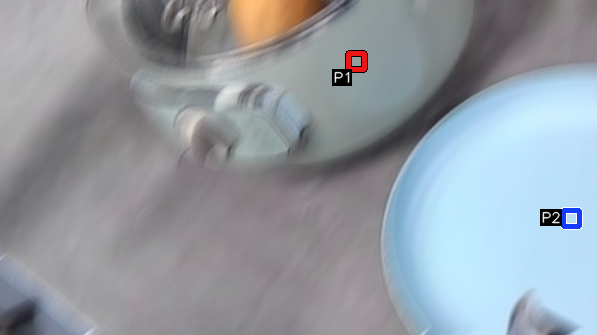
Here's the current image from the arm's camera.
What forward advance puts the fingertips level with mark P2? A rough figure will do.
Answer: Roughly 240 millimetres.
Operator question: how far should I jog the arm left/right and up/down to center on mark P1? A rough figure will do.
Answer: Right: 45 millimetres / up: 5 millimetres.
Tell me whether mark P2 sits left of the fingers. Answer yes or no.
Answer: No.
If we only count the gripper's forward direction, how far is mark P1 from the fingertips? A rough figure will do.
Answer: Roughly 269 millimetres.
